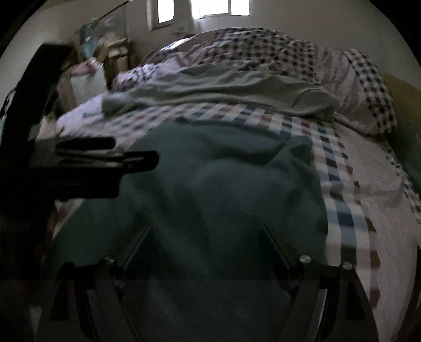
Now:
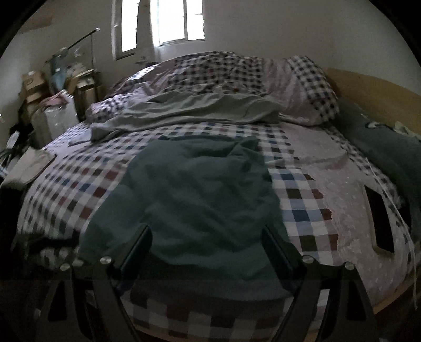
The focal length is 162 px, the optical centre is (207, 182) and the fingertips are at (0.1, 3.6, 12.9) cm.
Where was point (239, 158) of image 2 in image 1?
[286, 177]
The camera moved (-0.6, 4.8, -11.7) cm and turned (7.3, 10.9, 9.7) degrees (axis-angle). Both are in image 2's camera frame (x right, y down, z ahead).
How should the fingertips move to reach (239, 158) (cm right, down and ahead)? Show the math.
In image 1: (286, 177)
Lens distortion: small
Corrected for the turn = (286, 177) rotated by (-7.3, -10.9, -9.7) degrees = (251, 187)
Parallax in y = 187 - 158 = 29 px
Pixels from centre = 187 - 182 = 5 px
Depth = (focal length * move down - pixels from centre * move ahead) / parallax = (162 * 4.8 - 5 * (-11.7)) / 29 = (777.6 - (-58.5)) / 29 = 836.1 / 29 = 28.8 cm
Right of the camera ≈ 5.9 cm
Down from the camera ≈ -4.4 cm
From the fingertips = (right, down, depth) - fingertips = (5.9, -4.4, 28.8) - (0.1, 3.6, 12.9) = (5.8, -8.0, 15.9) cm
Between the fingers? no
